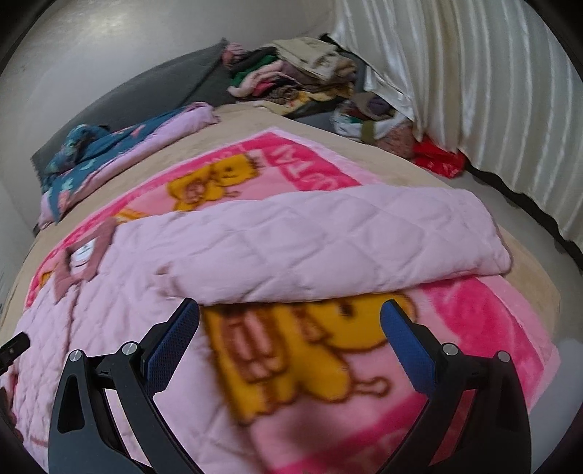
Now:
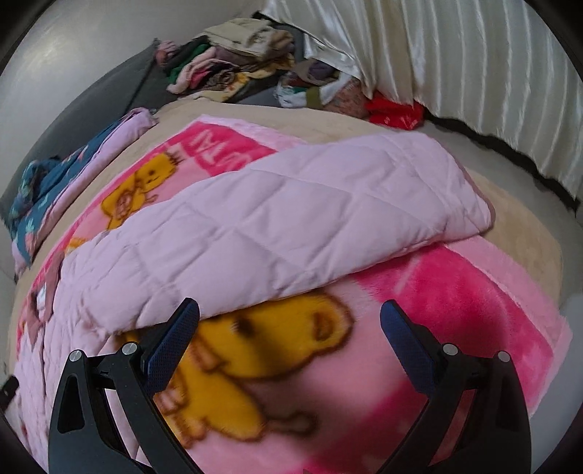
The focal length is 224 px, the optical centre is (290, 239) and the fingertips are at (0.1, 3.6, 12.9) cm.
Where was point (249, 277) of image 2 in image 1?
[361, 274]
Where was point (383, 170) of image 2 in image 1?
[446, 218]
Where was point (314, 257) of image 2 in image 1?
[402, 268]
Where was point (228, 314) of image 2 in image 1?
[334, 299]
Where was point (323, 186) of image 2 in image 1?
[406, 221]
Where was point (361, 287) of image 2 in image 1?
[424, 294]
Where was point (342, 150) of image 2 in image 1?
[416, 196]
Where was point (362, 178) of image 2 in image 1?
[431, 221]
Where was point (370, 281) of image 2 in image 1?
[430, 291]
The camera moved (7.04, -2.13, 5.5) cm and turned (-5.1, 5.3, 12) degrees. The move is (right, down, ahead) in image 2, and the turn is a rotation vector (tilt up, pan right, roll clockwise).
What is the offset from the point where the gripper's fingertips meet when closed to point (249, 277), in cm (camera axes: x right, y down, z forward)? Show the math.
Match in image 1: (361, 274)
Lens distortion: small
Corrected for the turn = (361, 274) rotated by (5.1, -5.3, -12) degrees = (342, 240)
Shift in x = 342 - 249 = 93 px
Pixels from centre = 342 - 290 = 52 px
Depth = (focal length * move right - pixels from centre * move ahead) / shift = (224 * 7.04 - 52 * 5.5) / 93 = (1576.96 - 286) / 93 = 1290.96 / 93 = 13.9 cm
Right of the camera = (x - centre x) * depth / focal length = (249 - 290) * 13.9 / 224 = -2.5 cm
Down from the camera = (y - centre y) * depth / focal length = (277 - 239) * 13.9 / 224 = 2.4 cm
From the fingertips = (right, down, depth) - fingertips = (-2.5, 2.4, 13.9) - (0.1, 3.6, 12.9) = (-2.6, -1.2, 1.0) cm
Between the fingers? maybe
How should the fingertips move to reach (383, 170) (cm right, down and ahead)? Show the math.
Match in image 1: (446, 218)
Lens distortion: too large to triangulate
Depth by eye ≈ 16.5 cm
Right of the camera ≈ 7.6 cm
Down from the camera ≈ -5.6 cm
From the fingertips = (right, down, depth) - fingertips = (7.6, -5.6, 16.5) - (0.1, 3.6, 12.9) = (7.5, -9.2, 3.6) cm
Between the fingers? no
